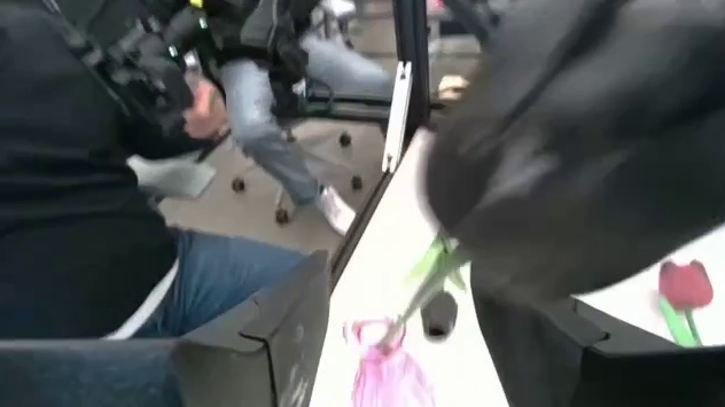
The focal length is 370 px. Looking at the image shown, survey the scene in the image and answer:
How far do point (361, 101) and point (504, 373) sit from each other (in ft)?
2.135

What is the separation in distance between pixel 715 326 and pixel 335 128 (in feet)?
7.116

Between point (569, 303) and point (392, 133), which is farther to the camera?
point (392, 133)

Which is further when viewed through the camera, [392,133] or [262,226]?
[262,226]

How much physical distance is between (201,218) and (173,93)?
65.83 inches

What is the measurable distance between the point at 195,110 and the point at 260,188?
1.649 m

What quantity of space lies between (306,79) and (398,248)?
40.6 centimetres

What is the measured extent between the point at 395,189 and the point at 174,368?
1.622 ft

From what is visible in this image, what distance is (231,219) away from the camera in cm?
198.2

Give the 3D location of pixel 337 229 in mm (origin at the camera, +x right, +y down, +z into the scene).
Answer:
(-117, 127, 1782)

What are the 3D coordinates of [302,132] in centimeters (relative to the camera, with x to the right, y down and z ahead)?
(-35.5, -41.9, 220.1)

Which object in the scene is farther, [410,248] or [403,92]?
[403,92]

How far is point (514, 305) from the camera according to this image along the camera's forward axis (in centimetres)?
8.1

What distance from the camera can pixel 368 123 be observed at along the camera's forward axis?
68.2cm

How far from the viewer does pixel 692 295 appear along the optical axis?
0.313 m

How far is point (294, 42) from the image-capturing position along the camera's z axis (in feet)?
2.087

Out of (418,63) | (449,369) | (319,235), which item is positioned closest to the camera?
(449,369)

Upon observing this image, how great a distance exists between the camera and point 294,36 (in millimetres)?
632

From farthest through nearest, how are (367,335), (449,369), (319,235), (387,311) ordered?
(319,235), (387,311), (449,369), (367,335)

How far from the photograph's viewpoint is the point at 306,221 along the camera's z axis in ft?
6.126

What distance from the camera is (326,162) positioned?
212.1 centimetres

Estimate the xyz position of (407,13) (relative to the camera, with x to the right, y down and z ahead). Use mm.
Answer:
(59, -249, 484)

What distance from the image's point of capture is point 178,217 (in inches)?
81.79
